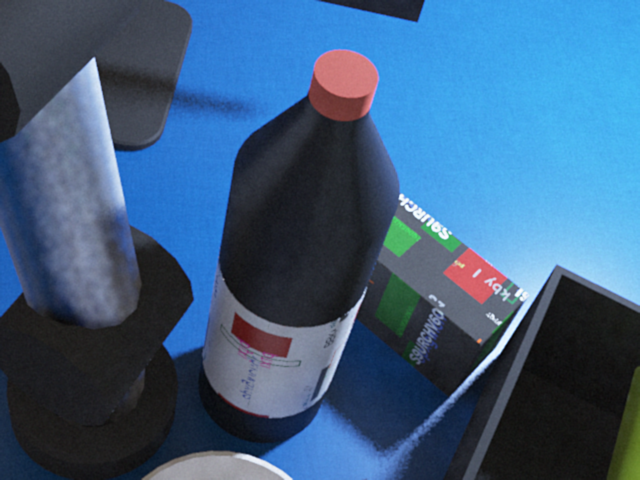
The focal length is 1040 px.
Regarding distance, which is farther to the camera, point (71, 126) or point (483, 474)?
point (483, 474)

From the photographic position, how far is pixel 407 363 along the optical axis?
0.758 m

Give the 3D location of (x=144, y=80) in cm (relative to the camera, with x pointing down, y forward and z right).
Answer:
(-13.1, 85.8, -14.4)

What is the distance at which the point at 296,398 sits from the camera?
65.5 cm

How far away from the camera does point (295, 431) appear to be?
0.703 meters

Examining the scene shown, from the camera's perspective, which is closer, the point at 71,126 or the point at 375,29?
the point at 71,126

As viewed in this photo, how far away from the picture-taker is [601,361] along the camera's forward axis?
72.2 centimetres

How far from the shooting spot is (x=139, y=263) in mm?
589

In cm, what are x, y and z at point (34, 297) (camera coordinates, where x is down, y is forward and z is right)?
(3.0, 54.7, -15.0)

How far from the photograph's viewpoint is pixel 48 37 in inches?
15.88

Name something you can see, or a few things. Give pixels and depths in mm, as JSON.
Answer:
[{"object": "box", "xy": [437, 299], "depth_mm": 701}]

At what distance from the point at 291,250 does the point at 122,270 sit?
9.5cm

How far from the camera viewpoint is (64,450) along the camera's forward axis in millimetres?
640

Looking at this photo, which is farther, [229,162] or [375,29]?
[375,29]

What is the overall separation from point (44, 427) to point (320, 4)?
490mm

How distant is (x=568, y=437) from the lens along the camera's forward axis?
742mm

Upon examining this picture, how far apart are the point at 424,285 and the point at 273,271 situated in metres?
0.192

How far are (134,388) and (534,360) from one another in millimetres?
292
